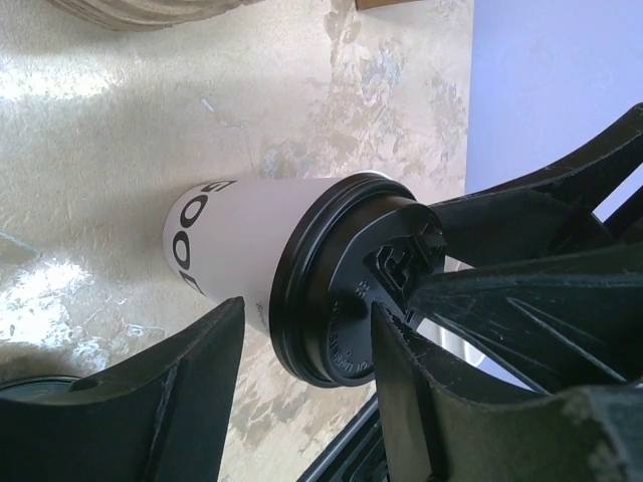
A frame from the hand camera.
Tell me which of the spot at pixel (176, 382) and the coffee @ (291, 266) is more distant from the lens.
the coffee @ (291, 266)
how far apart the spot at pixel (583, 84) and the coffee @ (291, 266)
0.543 meters
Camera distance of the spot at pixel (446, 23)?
0.437 meters
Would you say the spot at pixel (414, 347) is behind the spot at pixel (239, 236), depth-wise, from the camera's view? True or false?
false
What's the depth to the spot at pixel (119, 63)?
0.178 meters
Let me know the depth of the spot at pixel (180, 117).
0.206 meters
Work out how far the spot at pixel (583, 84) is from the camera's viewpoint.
0.497 meters
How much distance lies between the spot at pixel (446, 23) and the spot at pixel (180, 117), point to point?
0.363 meters
